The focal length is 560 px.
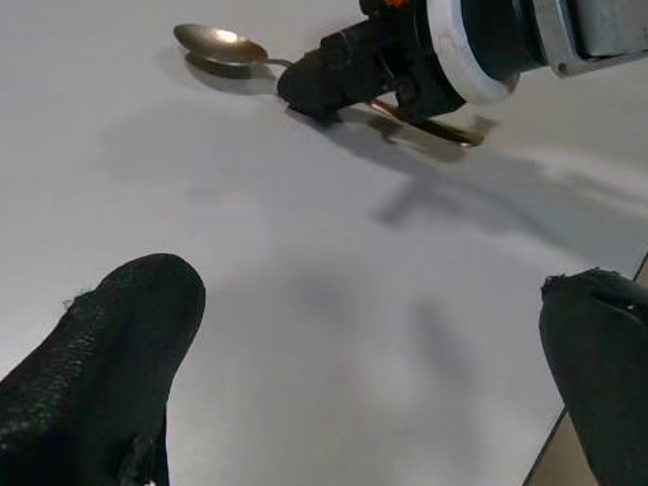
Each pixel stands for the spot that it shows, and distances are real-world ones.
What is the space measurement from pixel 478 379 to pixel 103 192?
0.16m

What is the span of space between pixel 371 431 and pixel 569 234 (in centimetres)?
12.8

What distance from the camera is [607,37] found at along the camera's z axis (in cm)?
17.6

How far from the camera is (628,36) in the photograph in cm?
17.2

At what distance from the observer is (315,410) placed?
0.17 m

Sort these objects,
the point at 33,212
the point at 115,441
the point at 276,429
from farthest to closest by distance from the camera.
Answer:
the point at 33,212 → the point at 276,429 → the point at 115,441

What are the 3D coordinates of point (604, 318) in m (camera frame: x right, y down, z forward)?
(0.041, 0.011, 0.082)

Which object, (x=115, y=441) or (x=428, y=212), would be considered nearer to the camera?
(x=115, y=441)

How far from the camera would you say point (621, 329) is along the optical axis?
0.08m

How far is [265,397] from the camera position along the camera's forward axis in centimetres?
17.6

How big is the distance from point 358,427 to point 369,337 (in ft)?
0.11

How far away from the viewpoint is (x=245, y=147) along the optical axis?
0.26m

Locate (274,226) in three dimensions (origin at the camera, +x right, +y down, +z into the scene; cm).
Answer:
(-2.0, -0.7, 22.7)

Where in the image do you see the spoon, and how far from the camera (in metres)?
[221,44], 0.308 metres

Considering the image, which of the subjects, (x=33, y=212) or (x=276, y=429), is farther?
(x=33, y=212)

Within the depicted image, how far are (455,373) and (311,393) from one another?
50 millimetres

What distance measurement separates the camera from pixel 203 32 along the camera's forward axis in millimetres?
310

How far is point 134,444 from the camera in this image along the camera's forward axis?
0.07m
